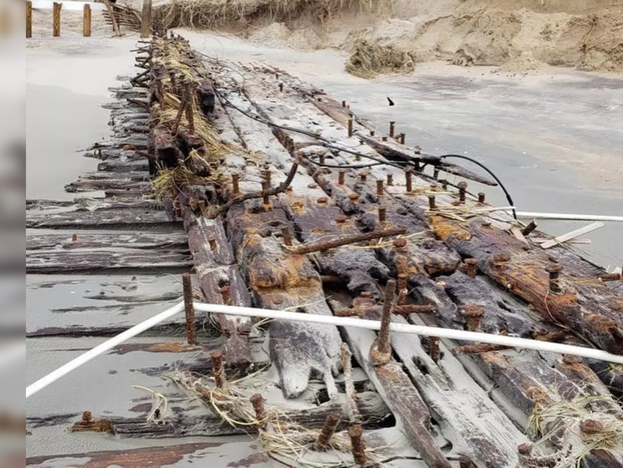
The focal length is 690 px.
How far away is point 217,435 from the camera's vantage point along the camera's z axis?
2474 millimetres

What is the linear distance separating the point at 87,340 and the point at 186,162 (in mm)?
2371

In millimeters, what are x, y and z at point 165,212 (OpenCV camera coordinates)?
(-1125, -162, 5391)

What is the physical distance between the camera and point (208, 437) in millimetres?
2470

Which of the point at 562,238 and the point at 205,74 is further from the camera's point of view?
the point at 205,74

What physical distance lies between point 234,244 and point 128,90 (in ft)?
34.5

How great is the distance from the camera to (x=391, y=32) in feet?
80.7

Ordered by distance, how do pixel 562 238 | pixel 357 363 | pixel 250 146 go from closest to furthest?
pixel 357 363
pixel 562 238
pixel 250 146

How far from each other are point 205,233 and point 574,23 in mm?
18608

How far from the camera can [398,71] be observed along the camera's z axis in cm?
1988

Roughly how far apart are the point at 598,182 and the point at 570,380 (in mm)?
6133

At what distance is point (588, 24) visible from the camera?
19527mm

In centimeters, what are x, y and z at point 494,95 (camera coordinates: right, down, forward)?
(402, -303, 1514)

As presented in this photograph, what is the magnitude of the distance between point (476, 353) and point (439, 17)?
2265 cm

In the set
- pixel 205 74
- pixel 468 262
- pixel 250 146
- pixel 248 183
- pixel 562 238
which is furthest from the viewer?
pixel 205 74

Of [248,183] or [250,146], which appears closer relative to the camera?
[248,183]

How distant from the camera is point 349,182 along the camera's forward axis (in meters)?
5.34

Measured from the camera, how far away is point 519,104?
45.9ft

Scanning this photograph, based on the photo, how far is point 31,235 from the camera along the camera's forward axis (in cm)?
482

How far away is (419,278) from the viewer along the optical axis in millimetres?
3395

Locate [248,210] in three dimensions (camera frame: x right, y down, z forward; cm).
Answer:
(-40, -15, 441)

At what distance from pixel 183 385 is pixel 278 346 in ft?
1.30

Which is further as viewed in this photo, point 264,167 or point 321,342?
point 264,167
